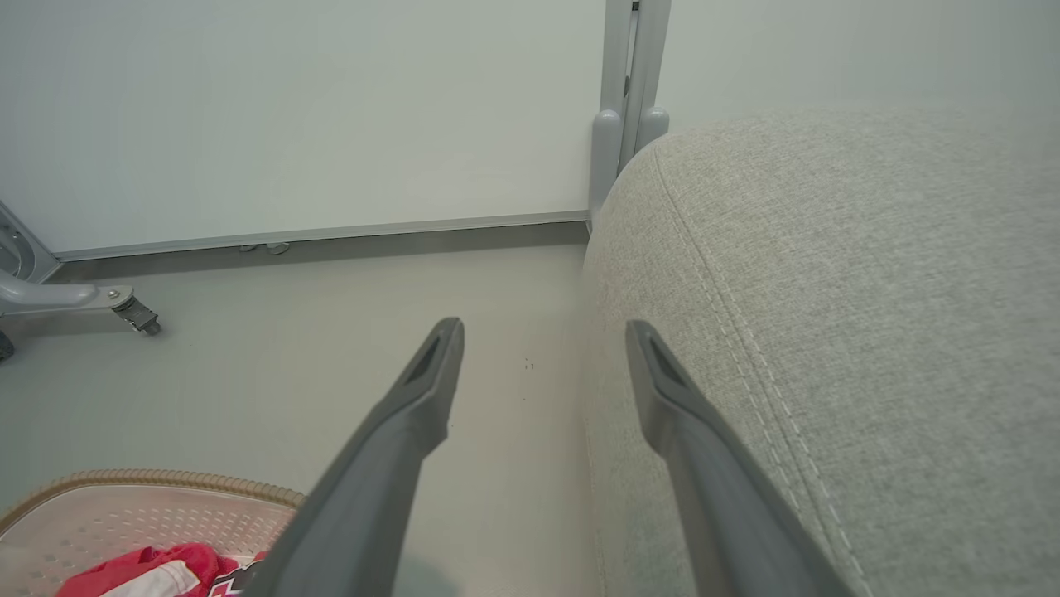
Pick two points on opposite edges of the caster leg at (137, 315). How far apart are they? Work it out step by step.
Actual size ≈ 6.3 cm
Edge pixels: (122, 303), (158, 332)
Apparent size = sqrt((158 - 122)^2 + (332 - 303)^2) = 46 px
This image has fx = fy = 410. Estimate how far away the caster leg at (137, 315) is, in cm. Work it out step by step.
Distance from the camera = focal length * actual size / apparent size = 410 * 6.3 / 46 = 56.2 cm
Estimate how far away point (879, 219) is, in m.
0.166
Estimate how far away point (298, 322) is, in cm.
62.1
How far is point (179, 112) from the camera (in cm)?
52.2
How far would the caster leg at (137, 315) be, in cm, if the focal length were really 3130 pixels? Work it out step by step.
Distance from the camera = focal length * actual size / apparent size = 3130 * 6.3 / 46 = 428.7 cm
